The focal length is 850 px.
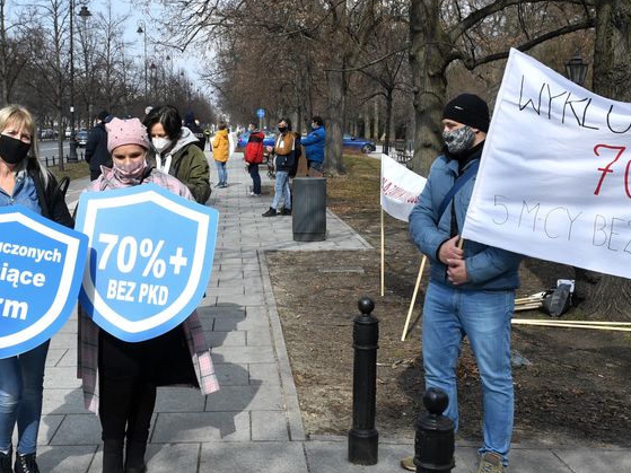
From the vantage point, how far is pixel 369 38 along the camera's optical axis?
15100 millimetres

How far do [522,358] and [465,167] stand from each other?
117 inches

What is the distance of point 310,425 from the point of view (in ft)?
17.0

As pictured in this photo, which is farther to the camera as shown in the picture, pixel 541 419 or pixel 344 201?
pixel 344 201

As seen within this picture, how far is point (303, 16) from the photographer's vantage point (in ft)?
47.6

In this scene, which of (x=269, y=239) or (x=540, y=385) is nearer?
(x=540, y=385)

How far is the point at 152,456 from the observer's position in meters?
4.63

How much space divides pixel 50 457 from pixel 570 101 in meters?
3.41

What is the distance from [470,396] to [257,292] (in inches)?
162

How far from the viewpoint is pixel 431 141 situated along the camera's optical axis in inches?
539

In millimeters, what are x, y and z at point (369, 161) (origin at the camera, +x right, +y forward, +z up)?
(2884, 45654, 4006)

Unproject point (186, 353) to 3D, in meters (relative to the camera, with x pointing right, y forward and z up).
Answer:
(-0.64, 4.15, -0.58)

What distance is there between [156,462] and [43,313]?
4.26ft

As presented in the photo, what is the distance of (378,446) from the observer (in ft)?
15.6

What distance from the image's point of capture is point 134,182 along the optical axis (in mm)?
3999

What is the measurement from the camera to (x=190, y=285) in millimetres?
3784

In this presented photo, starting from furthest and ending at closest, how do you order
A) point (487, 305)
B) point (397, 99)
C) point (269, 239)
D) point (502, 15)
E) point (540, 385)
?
point (397, 99) → point (502, 15) → point (269, 239) → point (540, 385) → point (487, 305)

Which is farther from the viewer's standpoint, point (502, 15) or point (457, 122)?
point (502, 15)

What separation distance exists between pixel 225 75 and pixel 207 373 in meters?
52.3

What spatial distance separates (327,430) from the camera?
16.7 feet

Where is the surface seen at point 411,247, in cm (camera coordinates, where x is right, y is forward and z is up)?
(146, 1308, -17)

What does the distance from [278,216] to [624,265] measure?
44.6ft

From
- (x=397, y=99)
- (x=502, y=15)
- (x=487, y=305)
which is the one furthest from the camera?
(x=397, y=99)
